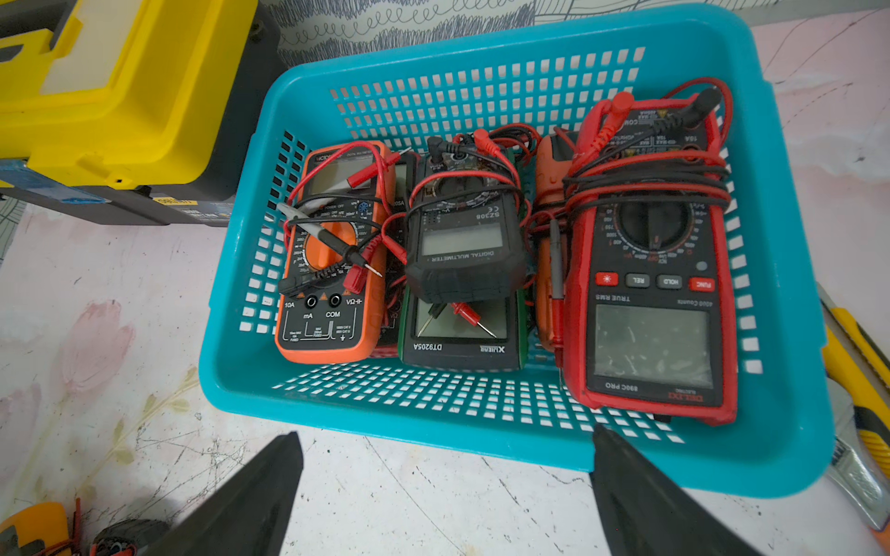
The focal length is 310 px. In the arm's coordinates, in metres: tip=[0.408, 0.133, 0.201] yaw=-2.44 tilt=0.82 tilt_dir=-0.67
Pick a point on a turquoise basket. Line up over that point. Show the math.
Turquoise basket: pixel (536, 76)
Going straight down, the gripper lands at: (473, 424)
Offset right in the image: about 0.054 m
Offset up in the image: about 0.232 m
Image right, in the arm's axes = (cos(yaw), sin(yaw)) = (cos(-2.44), sin(-2.44)) = (-0.764, -0.645)
Image up, in the arm's axes = (-sin(yaw), cos(yaw)) = (0.645, -0.764)
Move = offset right * image right + offset up * image up = 0.054 * (-0.764, -0.645) + 0.232 * (0.645, -0.764) = (0.108, -0.212) m
Goal = tip + move = (0.408, 0.133) + (0.108, -0.212) = (0.516, -0.079) m
Length of the move = sqrt(0.108^2 + (-0.212)^2) = 0.238 m
Lined up already (within 0.02 m)? 0.238 >= 0.02, so no
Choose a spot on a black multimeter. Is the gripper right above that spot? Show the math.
Black multimeter: pixel (465, 234)
Going straight down, the gripper lands at: (473, 424)
Offset right in the image: about 0.000 m
Offset up in the image: about 0.094 m
Image right, in the arm's axes = (cos(yaw), sin(yaw)) = (cos(-2.44), sin(-2.44)) = (-0.764, -0.645)
Image up, in the arm's axes = (-sin(yaw), cos(yaw)) = (0.645, -0.764)
Move = offset right * image right + offset up * image up = 0.000 * (-0.764, -0.645) + 0.094 * (0.645, -0.764) = (0.061, -0.072) m
Goal = tip + move = (0.408, 0.133) + (0.061, -0.072) = (0.469, 0.061) m
Length of the move = sqrt(0.061^2 + (-0.072)^2) = 0.094 m
Lined up (within 0.02 m)? 0.094 >= 0.02, so no
